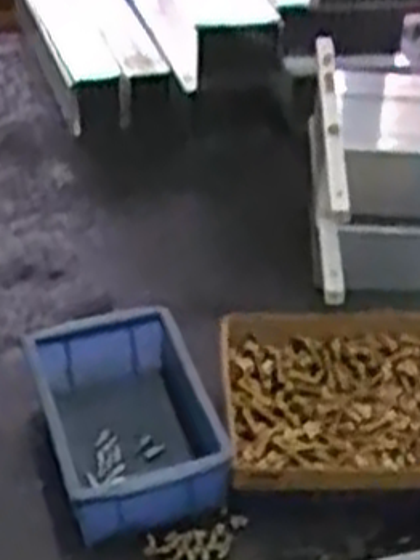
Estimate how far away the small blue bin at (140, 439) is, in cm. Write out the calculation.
Opposite edges: (101, 313), (163, 525)
Physical span ≈ 13.4 cm
Span in pixels = √((163 − 101)² + (525 − 313)²) = 221 px
Focal length ≈ 1140 px
Distance = focal length × physical span / span in pixels = 1140 × 13.4 / 221 = 69.1 cm
